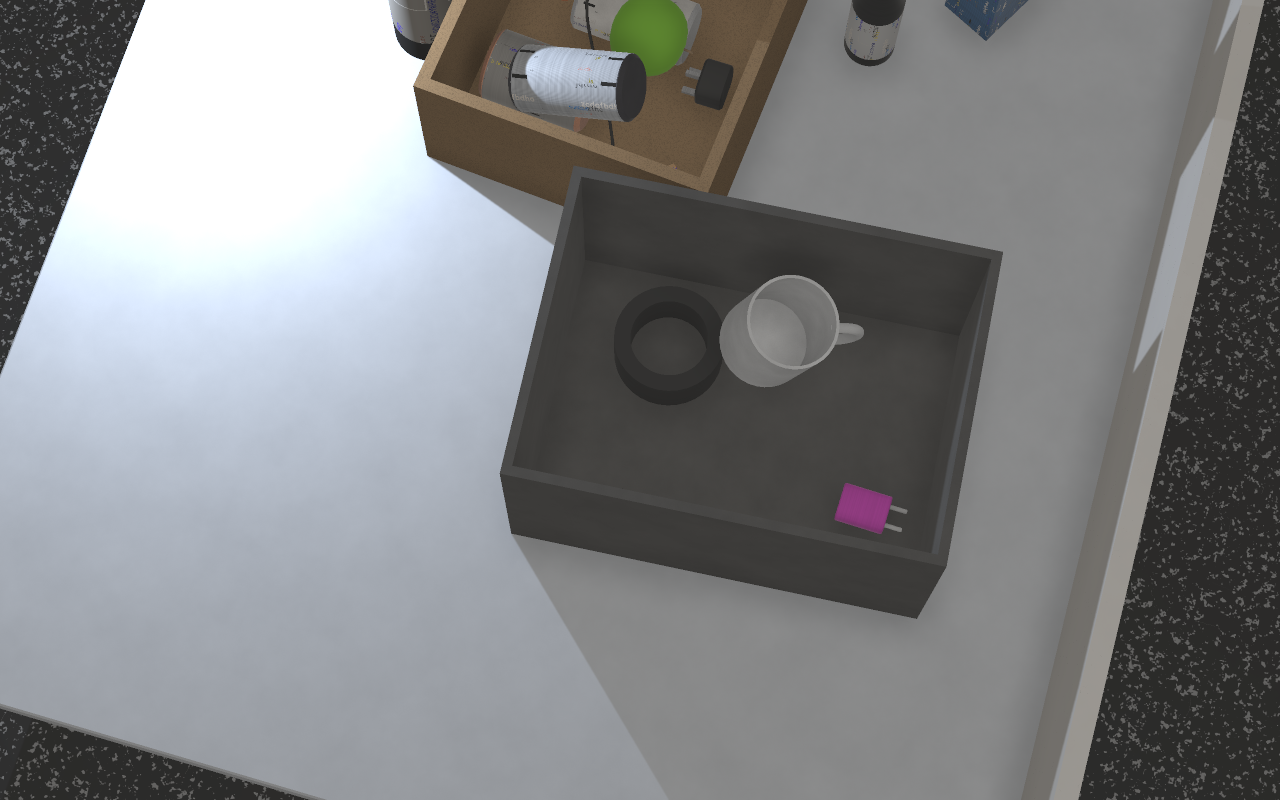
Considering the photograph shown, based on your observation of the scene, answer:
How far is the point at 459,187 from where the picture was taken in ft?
7.868

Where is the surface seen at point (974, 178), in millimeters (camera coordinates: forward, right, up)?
(2404, 341, 226)

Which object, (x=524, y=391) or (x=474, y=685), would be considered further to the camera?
(x=474, y=685)

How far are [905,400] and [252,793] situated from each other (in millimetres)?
1203

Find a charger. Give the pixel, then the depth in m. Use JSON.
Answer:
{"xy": [710, 83], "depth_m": 2.388}

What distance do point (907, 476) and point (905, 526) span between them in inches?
1.99

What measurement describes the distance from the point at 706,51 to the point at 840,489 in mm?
485

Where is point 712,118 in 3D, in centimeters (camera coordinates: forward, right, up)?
(241.9, 7.4, 28.8)

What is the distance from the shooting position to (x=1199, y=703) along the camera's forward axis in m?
3.139

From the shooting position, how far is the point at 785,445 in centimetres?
231.6

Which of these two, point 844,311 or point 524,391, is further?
point 844,311

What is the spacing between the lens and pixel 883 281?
225.4 centimetres

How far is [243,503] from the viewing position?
2299 millimetres

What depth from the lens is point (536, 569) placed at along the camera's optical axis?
2281mm

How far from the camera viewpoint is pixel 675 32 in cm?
231.3

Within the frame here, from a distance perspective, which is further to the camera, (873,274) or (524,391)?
(873,274)

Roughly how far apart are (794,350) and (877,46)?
335mm

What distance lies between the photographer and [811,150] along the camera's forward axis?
241.2 cm
